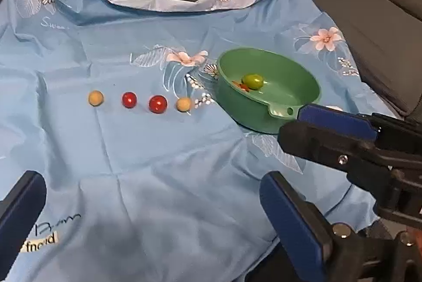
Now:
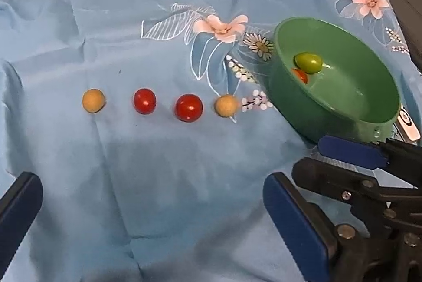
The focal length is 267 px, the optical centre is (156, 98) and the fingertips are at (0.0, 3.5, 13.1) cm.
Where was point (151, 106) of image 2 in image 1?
[133, 103]
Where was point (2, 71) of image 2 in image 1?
[34, 75]
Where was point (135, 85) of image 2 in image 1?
[123, 90]
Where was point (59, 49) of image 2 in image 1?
[73, 67]
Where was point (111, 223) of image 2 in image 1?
[102, 164]
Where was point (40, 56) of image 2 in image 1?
[60, 70]
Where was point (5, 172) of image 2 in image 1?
[37, 128]
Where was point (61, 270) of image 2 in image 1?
[66, 182]
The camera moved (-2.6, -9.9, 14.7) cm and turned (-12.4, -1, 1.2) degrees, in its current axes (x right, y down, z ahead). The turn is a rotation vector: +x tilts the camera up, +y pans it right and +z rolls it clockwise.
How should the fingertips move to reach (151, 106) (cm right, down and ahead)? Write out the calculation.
Match in image 1: (133, 103)
Lens distortion: small
Without the rotation = (133, 103) rotated by (12.4, 1, -1.2) degrees = (137, 45)
Disparity in y = 45 - 106 = -61 px
Pixels from centre = 45 - 98 = -53 px
Depth = (focal length * move down - pixels from centre * move ahead) / disparity = (267 * (-9.9) - (-53) * 14.7) / (-61) = (-2643.3 - (-779.1)) / (-61) = -1864.2 / (-61) = 30.6 cm
Right of the camera = (x - centre x) * depth / focal length = (151 - 156) * 30.6 / 267 = -0.6 cm
Down from the camera = (y - centre y) * depth / focal length = (106 - 98) * 30.6 / 267 = 0.9 cm
From the fingertips = (right, down, depth) - fingertips = (-0.6, 0.9, 30.6) - (0.0, 3.5, 13.1) = (-0.6, -2.6, 17.5) cm
Between the fingers? no
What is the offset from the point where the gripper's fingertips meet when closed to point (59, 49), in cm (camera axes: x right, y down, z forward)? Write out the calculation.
Match in image 1: (73, 67)
Lens distortion: small
Without the rotation = (73, 67) rotated by (12.4, 1, -1.2) degrees = (73, 8)
Disparity in y = 8 - 49 = -41 px
Pixels from centre = 8 - 98 = -90 px
Depth = (focal length * move down - pixels from centre * move ahead) / disparity = (267 * (-9.9) - (-90) * 14.7) / (-41) = (-2643.3 - (-1323)) / (-41) = -1320.3 / (-41) = 32.2 cm
Right of the camera ~ -12.5 cm
Down from the camera ~ -6.3 cm
From the fingertips = (right, down, depth) - fingertips = (-12.5, -6.3, 32.2) - (0.0, 3.5, 13.1) = (-12.5, -9.8, 19.1) cm
Between the fingers? no
